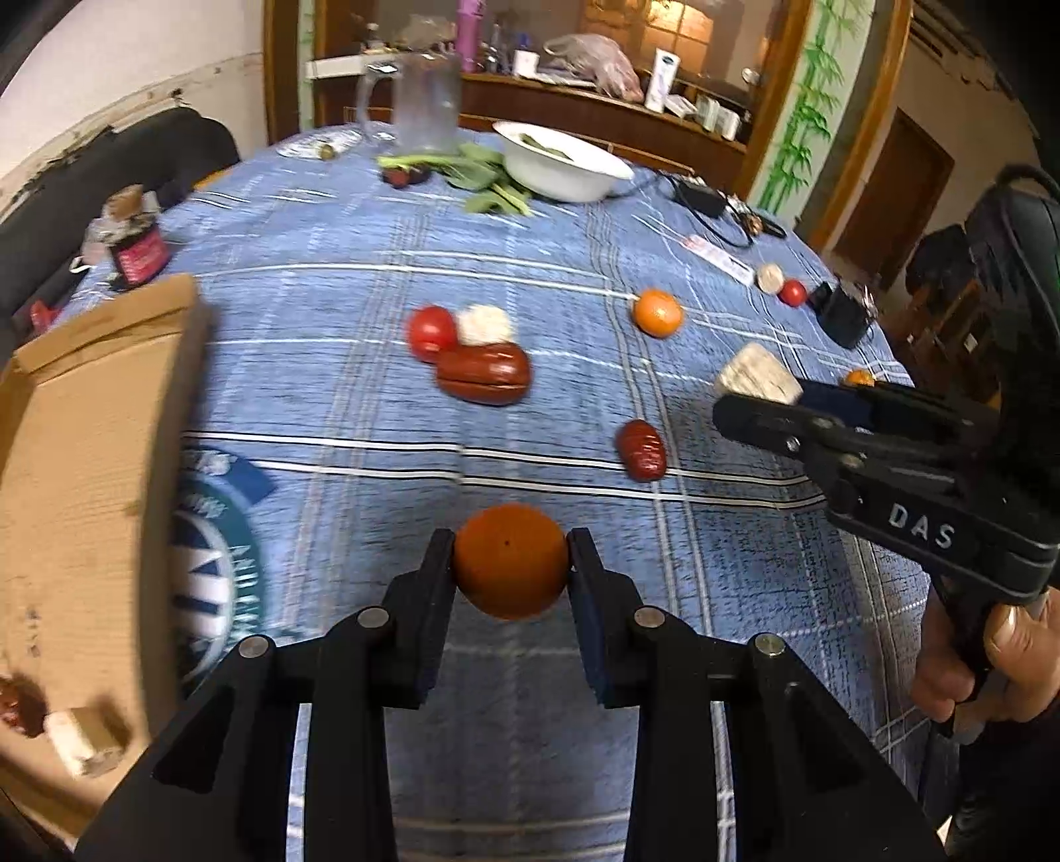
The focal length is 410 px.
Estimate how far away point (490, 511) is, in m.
0.115
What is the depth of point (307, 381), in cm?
19.5
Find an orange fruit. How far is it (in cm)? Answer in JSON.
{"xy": [511, 561], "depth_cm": 10.1}
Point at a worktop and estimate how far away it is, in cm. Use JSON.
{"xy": [371, 412], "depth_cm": 18.9}
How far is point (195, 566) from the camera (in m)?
0.129
